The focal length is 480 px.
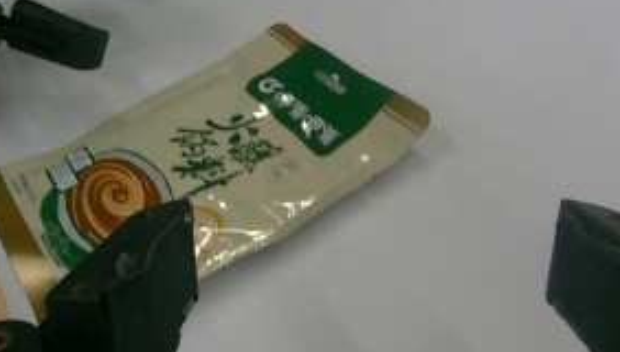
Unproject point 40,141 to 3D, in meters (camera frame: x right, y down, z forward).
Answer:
(-0.140, -0.018, 0.256)

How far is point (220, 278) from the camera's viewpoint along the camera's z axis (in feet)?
0.653

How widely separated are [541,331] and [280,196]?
118mm

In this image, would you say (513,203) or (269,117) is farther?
(269,117)

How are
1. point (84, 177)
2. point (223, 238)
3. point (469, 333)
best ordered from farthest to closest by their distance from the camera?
point (84, 177) > point (223, 238) > point (469, 333)

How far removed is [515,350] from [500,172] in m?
0.084

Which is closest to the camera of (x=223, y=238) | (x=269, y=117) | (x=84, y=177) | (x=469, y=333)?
(x=469, y=333)

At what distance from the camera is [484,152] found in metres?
0.228

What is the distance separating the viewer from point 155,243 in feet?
0.257

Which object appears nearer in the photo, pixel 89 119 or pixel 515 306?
pixel 515 306

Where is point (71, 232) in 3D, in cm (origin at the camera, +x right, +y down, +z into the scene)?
(-10.0, 2.4, 20.3)

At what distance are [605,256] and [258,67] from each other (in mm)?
227

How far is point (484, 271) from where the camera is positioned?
191mm

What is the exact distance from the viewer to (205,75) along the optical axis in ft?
0.912

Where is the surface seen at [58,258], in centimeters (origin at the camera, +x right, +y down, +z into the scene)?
(-10.3, 3.4, 19.9)

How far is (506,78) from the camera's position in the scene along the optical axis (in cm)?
25.9

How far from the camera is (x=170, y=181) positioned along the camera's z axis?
0.214 meters

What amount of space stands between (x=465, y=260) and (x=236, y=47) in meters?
0.185

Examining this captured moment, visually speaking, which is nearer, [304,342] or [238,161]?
[304,342]

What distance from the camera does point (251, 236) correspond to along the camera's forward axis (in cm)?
19.9

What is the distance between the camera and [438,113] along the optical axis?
0.809ft

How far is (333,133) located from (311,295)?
81 millimetres

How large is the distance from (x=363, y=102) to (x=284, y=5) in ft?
0.382
